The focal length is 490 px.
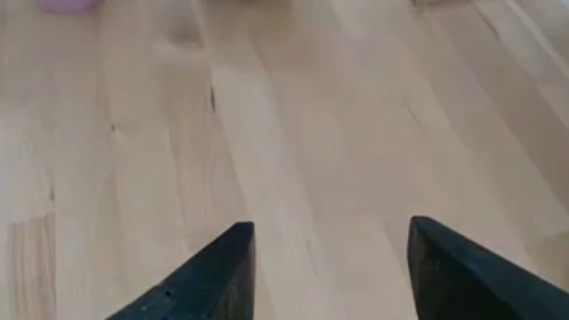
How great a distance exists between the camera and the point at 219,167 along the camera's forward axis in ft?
1.303

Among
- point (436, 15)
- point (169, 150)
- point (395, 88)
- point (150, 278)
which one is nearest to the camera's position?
point (150, 278)

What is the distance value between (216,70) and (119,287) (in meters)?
0.215

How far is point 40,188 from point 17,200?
1.8 cm

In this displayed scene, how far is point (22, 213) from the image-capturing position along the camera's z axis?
0.373 metres

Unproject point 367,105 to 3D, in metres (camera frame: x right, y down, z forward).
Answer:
(0.073, -0.048, 0.435)

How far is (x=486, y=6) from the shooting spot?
1.686 feet

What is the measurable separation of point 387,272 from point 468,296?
278 millimetres

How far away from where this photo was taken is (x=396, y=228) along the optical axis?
366mm

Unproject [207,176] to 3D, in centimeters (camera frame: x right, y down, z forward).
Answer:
(-6.2, 1.3, 39.2)

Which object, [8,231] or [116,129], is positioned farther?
[116,129]

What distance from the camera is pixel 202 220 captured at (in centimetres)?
37.0

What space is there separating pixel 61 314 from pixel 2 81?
0.797ft

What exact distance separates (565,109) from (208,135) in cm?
31.3

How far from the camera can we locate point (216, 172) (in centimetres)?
39.4

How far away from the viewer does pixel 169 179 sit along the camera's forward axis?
0.390 meters

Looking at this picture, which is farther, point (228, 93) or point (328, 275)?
point (228, 93)

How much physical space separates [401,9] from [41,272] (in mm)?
410

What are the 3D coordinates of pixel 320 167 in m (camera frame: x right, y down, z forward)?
(0.029, 0.006, 0.397)

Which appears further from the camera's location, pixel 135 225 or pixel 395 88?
pixel 395 88

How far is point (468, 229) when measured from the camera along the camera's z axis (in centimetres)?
36.6

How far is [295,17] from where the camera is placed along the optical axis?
0.503 meters

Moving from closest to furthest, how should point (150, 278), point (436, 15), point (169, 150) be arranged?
1. point (150, 278)
2. point (169, 150)
3. point (436, 15)
